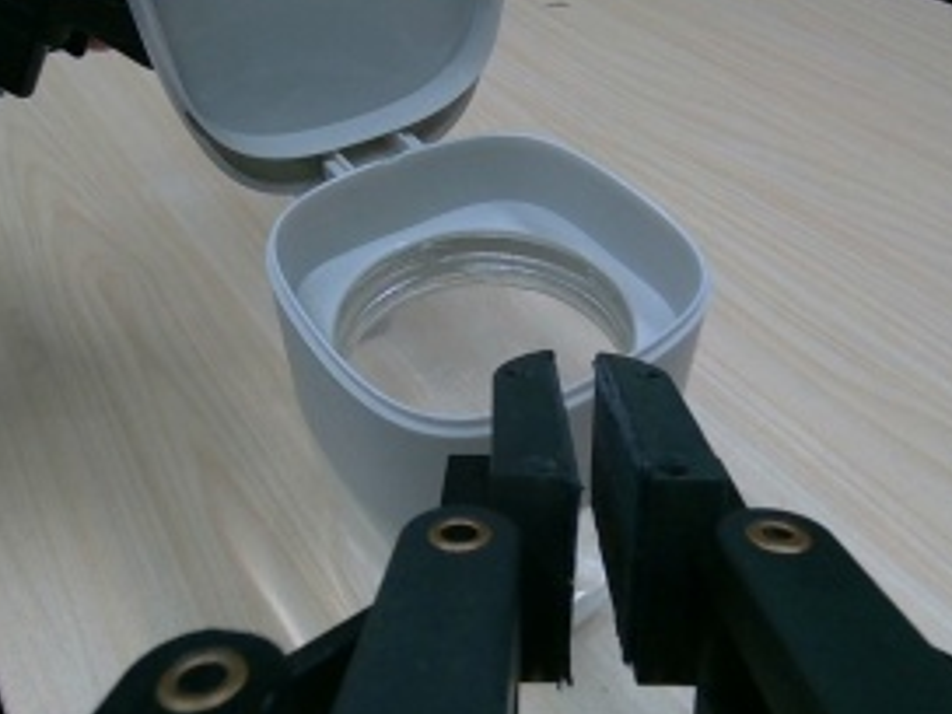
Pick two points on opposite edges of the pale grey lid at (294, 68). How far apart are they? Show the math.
Real size ≈ 7.0 cm
Endpoints: (155, 68), (481, 68)
Size in the image = 481 - 155 = 326 px
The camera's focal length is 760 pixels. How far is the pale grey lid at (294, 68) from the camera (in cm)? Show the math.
Depth = focal length · real size / size in the image = 760 · 7.0 / 326 = 16.3 cm
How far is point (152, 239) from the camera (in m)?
0.306
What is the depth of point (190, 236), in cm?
30.9
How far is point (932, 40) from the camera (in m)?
0.454
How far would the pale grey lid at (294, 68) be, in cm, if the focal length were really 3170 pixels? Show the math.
Depth = focal length · real size / size in the image = 3170 · 7.0 / 326 = 68.1 cm
